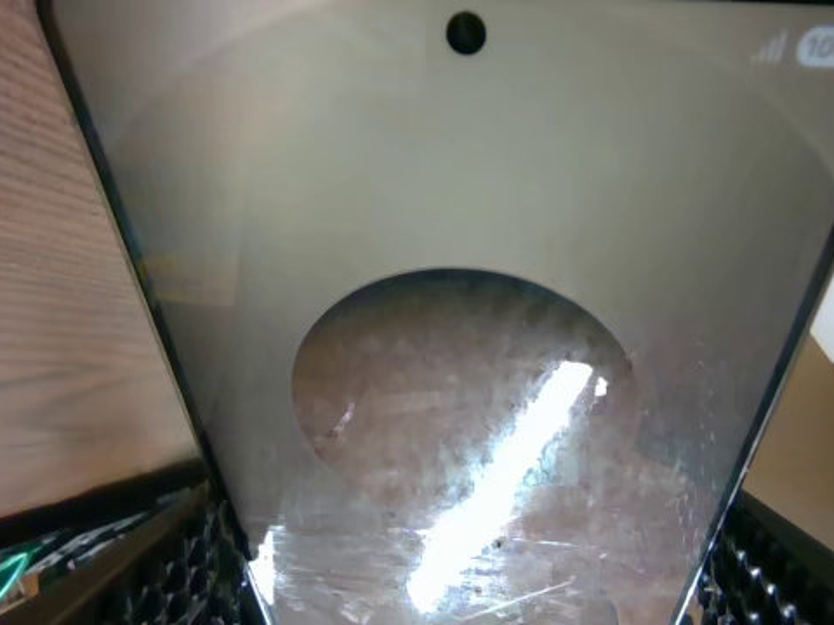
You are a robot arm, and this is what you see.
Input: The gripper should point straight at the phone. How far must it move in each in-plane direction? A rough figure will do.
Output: 0 cm to the right; 5 cm up
